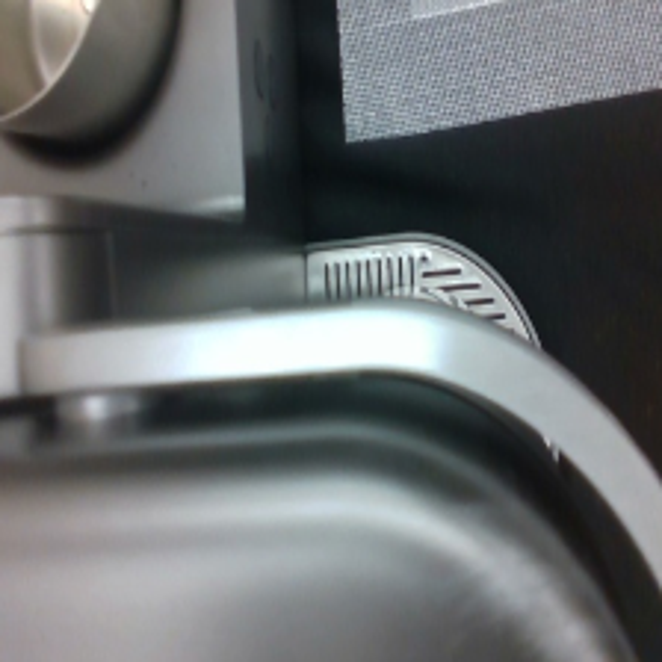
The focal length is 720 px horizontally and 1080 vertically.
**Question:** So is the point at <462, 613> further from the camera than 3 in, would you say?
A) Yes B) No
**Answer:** A

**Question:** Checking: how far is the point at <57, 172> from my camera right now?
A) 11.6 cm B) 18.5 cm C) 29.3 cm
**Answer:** C

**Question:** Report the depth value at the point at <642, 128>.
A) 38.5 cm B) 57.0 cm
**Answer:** A

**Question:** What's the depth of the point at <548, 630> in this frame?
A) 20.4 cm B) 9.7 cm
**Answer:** B

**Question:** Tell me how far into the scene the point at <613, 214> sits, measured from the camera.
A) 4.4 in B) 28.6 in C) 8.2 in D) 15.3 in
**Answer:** D

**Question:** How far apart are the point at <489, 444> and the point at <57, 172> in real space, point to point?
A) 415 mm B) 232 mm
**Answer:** B

